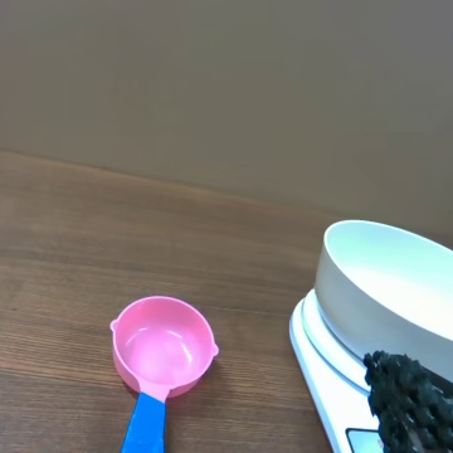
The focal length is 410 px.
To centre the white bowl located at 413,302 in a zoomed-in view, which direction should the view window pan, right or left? right
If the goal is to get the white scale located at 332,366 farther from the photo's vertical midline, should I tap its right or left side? left
